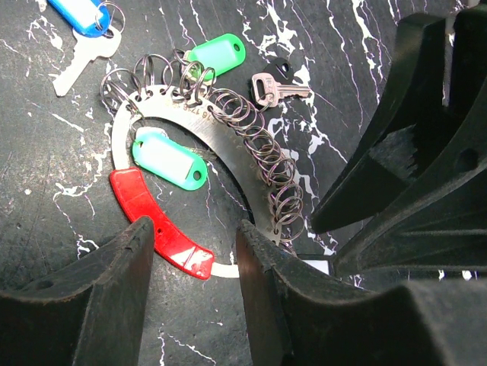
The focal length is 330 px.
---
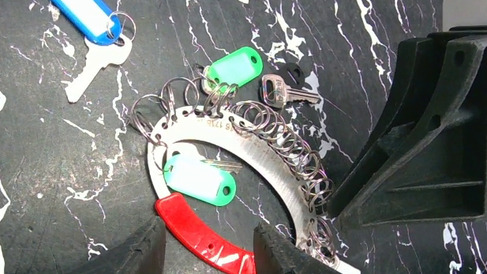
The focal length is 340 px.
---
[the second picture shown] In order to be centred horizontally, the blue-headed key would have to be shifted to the right.
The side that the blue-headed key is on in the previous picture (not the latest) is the left.
